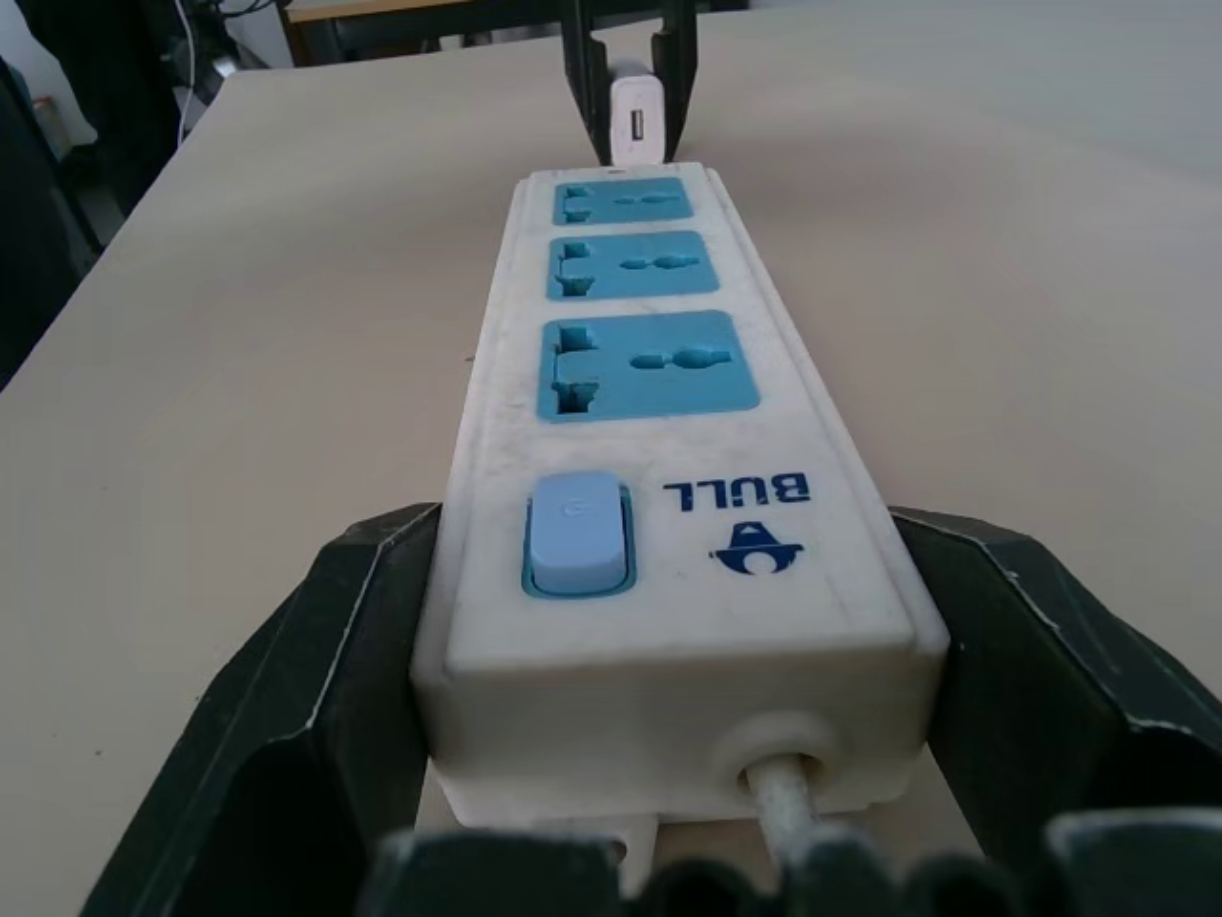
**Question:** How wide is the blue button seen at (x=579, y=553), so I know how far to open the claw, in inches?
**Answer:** 0.4 in

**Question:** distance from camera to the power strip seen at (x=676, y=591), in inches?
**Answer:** 3.1 in

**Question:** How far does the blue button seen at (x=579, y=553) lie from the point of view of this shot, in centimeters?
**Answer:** 8.0 cm

